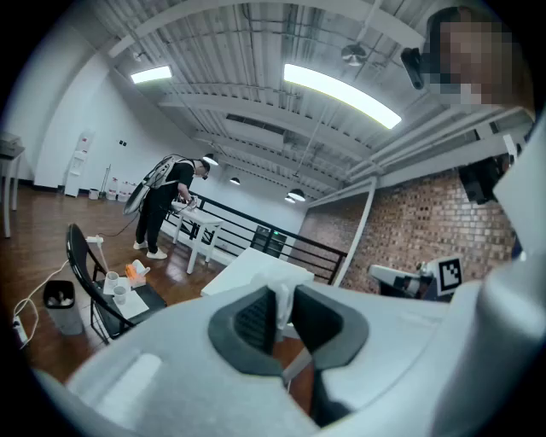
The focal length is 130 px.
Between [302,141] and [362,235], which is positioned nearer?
[362,235]

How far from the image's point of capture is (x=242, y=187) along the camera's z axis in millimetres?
4754

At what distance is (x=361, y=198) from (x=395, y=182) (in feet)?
3.02

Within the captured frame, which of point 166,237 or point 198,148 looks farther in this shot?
point 198,148

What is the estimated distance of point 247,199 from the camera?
473.9 centimetres

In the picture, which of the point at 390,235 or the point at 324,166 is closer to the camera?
the point at 390,235

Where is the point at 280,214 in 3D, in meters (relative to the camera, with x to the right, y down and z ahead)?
(0.088, -0.058, 4.750)

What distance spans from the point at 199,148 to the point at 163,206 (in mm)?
4165

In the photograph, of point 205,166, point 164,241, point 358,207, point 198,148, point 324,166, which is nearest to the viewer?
point 205,166

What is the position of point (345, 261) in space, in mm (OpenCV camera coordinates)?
(1179, 790, 2007)

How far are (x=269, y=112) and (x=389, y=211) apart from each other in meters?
2.48

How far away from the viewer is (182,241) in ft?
6.62

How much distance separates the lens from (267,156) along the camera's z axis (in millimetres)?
3511

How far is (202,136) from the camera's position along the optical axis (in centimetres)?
347.2

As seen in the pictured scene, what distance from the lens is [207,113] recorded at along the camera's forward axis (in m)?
2.43

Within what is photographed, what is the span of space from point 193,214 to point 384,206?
9.063ft

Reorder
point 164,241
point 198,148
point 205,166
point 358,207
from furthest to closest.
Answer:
point 198,148, point 358,207, point 164,241, point 205,166

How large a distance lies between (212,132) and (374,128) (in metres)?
4.32

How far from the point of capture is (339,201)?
337.9cm

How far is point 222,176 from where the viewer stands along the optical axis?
186.90 inches

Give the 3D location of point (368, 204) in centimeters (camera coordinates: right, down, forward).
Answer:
(156.9, -20.5, 196.2)

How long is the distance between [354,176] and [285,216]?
280.6 centimetres

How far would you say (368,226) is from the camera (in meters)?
1.90
